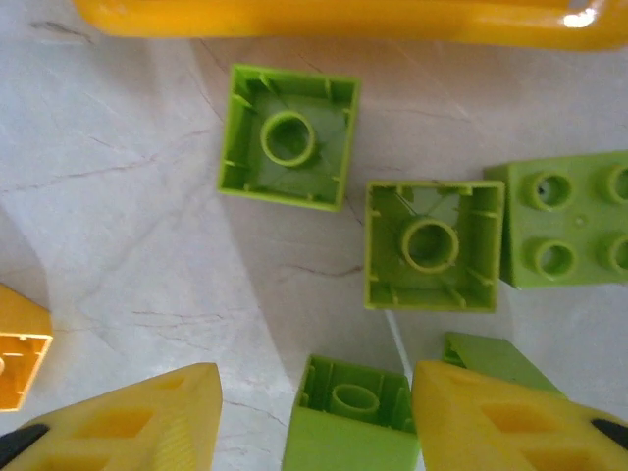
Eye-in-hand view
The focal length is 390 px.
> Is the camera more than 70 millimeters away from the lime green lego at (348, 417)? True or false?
True
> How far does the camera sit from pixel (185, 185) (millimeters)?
Estimated at 122 millimeters.
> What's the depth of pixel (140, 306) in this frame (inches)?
Pixel (140, 306) sits about 5.1 inches away.
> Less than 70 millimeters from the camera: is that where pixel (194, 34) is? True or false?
False
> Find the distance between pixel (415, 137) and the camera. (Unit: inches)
It's about 4.4 inches away.
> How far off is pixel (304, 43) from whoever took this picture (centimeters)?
11.3 centimeters, roughly.
